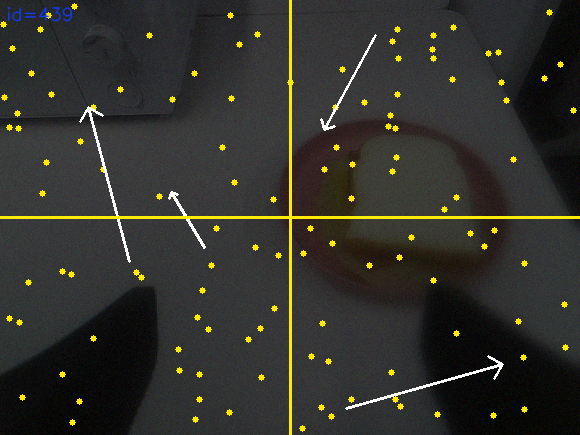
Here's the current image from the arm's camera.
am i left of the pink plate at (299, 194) yes
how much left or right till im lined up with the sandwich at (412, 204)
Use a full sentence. The lateral shift required before the jaws line up with the sandwich at (412, 204) is 10.9 centimeters to the right.
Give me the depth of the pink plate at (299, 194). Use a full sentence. From the lens, the pink plate at (299, 194) is about 44.3 centimeters away.
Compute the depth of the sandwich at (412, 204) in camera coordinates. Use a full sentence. The sandwich at (412, 204) sits 38.2 centimeters from the camera.
